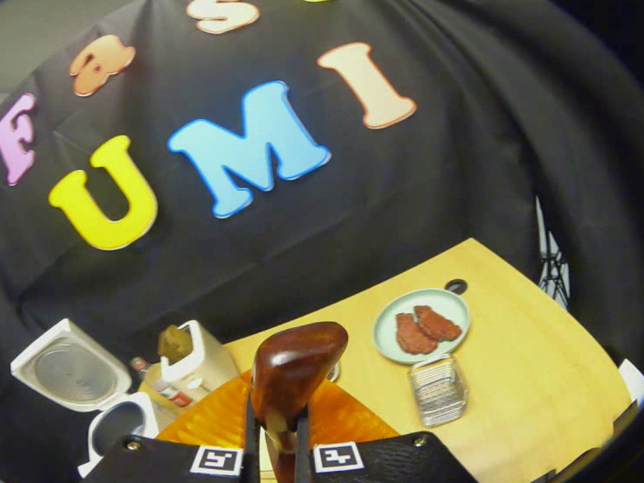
[request] Could you estimate how far point (33, 243) is from the camera?
[reply] From where the picture was taken, point (33, 243) is about 54.7 centimeters away.
[request] Point (307, 142) is how far from point (371, 336)?
[reply] Measured in 3D, the distance from point (371, 336) to point (307, 142) is 55.6 centimeters.
[request] Give me the depth of point (447, 272).
[reply] Relative to the camera, point (447, 272) sits at a depth of 66.8 centimeters.
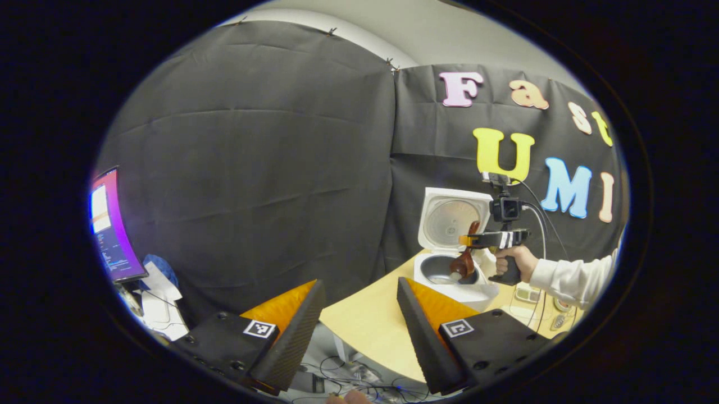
[request] Could you estimate how far point (456, 96) is from the camera?
[reply] From where the picture was taken, point (456, 96) is about 80.7 centimeters away.
[request] Point (384, 70) is how far from point (431, 99)?
[reply] Measured in 3D, the distance from point (431, 99) to point (384, 70) is 43.9 centimeters.
[request] Give me the depth of point (363, 161).
[reply] Relative to the camera, point (363, 161) sits at a depth of 97.9 centimeters.
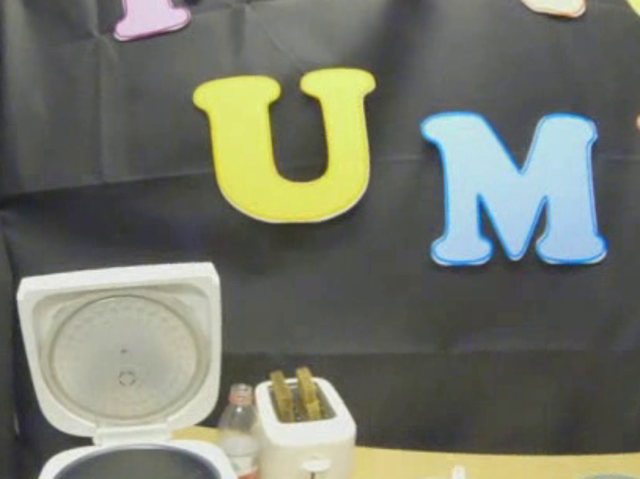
[request] Could you estimate how far point (307, 63) is from the camera?
[reply] From where the picture was taken, point (307, 63) is about 97.7 centimeters away.
[request] Point (200, 175) is how far from point (2, 90)?
[reply] Measured in 3D, the distance from point (2, 90) to point (200, 175) is 63.3 centimeters.
[request] Give me the depth of point (69, 357).
[reply] Relative to the camera, point (69, 357) sits at a depth of 56.1 centimeters.
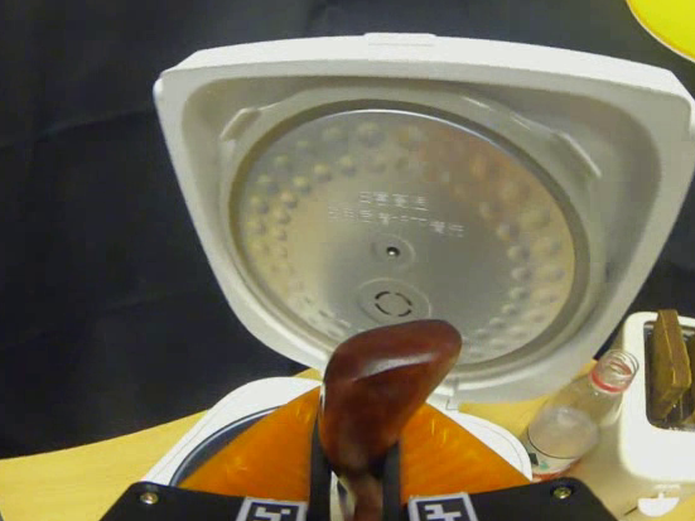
[request] Could you estimate how far point (623, 97) is from the camera?
[reply] From where the picture was taken, point (623, 97) is about 9.7 centimeters away.
[request] Point (490, 154) is how far from point (445, 40)?
[reply] Measured in 3D, the distance from point (445, 40) to point (490, 154) is 5.1 centimeters.
[request] Give me the depth of point (501, 101).
[reply] Relative to the camera, point (501, 101) sits at a depth of 12.0 centimeters.
